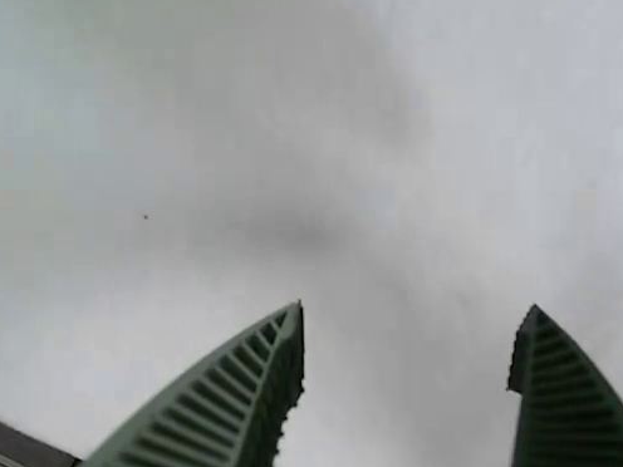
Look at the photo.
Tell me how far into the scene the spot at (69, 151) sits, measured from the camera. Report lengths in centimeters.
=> 17.0
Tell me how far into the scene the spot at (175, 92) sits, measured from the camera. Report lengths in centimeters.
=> 16.0
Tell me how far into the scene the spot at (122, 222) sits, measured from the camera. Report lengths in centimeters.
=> 17.8
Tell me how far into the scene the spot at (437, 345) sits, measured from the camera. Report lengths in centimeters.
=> 18.6
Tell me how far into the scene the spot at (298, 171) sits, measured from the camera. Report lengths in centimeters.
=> 16.7
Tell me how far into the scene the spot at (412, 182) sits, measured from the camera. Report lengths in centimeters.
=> 16.5
